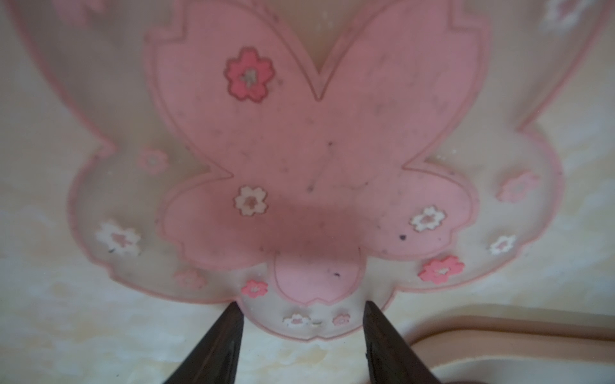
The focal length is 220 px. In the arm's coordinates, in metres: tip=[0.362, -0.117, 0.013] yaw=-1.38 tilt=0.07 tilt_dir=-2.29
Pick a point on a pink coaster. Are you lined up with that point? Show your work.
Pink coaster: at (299, 204)
Where the gripper would land: (303, 307)
Gap right in the picture: about -0.001 m
Gap up in the picture: about 0.053 m
Picture right, in the arm's axes = (cos(yaw), sin(yaw)) = (cos(-1.38), sin(-1.38)) = (0.190, -0.982)
Picture up, in the arm's axes = (-sin(yaw), cos(yaw)) = (0.982, 0.190)
Move = gap right * picture right + gap up * picture up = -0.001 * (0.190, -0.982) + 0.053 * (0.982, 0.190) = (0.052, 0.011) m
Goal = tip + move = (0.362, -0.117) + (0.052, 0.011) = (0.414, -0.106) m
Distance to move = sqrt(0.052^2 + 0.011^2) = 0.053 m
Lined up (within 0.02 m)? 0.053 >= 0.02, so no
